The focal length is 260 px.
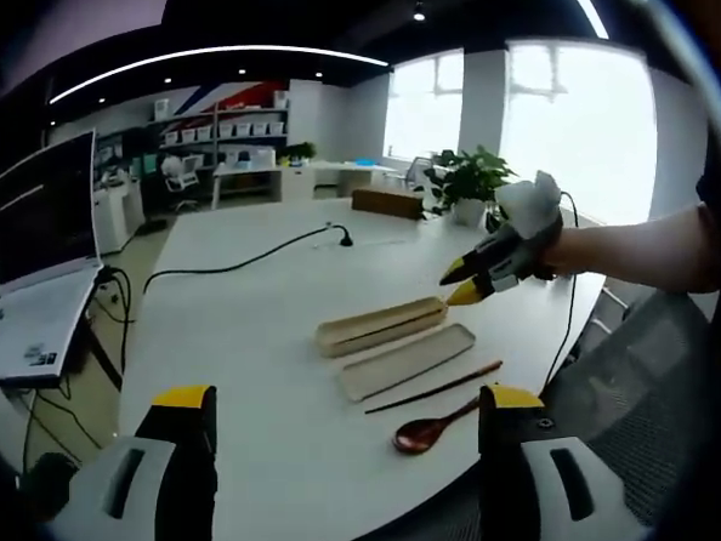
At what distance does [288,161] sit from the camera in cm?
314.7

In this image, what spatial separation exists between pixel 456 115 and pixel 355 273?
345.3 cm

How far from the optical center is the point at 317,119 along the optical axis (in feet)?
17.005

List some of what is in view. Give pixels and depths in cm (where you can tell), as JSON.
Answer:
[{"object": "potted plant", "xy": [467, 176], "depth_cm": 99.2}, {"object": "black cable", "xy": [244, 262]}, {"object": "laptop", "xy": [44, 220]}, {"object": "lid", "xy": [408, 362], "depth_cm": 35.2}]

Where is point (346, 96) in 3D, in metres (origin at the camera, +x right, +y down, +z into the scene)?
(-0.333, -4.242, 5.223)

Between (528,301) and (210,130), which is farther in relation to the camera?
(210,130)

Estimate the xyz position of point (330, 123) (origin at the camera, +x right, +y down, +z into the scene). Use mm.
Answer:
(-698, -3486, 5344)

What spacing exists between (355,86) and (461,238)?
583.5 cm

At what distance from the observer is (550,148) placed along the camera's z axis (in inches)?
73.37

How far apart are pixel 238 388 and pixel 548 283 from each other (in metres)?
0.805

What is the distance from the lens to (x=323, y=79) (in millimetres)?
4820

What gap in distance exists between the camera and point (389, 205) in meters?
1.069

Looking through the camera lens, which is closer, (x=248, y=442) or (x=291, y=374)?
(x=248, y=442)

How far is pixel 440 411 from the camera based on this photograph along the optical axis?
0.901 feet

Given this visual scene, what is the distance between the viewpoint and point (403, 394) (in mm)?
299

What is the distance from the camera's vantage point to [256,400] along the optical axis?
0.880 feet

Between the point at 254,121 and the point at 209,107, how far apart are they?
1214 mm

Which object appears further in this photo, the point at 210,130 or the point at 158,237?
the point at 210,130
